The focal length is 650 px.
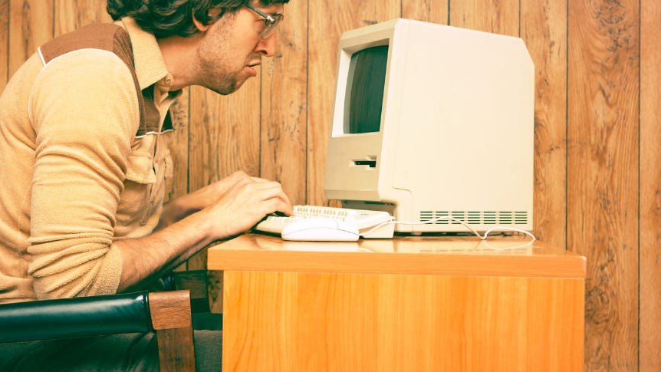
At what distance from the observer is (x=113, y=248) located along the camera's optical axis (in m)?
1.02

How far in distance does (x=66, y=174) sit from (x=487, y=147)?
779 mm

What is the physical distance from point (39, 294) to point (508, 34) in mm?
1498

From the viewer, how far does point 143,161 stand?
1.15 meters

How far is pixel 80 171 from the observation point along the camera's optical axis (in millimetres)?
950

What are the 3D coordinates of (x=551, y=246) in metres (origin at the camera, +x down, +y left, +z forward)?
(0.09, -0.34, 1.06)

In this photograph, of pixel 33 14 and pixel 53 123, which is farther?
pixel 33 14

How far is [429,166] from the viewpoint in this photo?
4.07 ft

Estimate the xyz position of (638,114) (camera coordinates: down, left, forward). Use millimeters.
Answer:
(-208, -886, 1985)

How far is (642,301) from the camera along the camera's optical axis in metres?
1.99

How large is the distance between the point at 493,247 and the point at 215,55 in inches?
26.2

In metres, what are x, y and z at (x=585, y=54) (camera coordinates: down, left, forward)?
(-0.39, -0.74, 1.98)

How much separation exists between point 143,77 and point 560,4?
1.31m

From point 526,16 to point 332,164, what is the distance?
893mm

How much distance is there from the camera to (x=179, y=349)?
908 millimetres

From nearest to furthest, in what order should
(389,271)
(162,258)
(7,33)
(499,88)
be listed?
(389,271) → (162,258) → (499,88) → (7,33)

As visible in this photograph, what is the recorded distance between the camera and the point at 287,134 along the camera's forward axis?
1928 millimetres

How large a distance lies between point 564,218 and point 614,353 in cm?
41

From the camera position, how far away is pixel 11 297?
105 cm

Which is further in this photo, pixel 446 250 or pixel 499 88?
pixel 499 88

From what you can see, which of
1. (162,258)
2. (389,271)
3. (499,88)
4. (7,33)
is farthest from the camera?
(7,33)

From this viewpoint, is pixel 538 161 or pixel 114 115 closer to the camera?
pixel 114 115

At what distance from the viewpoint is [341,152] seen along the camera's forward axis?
1.38m
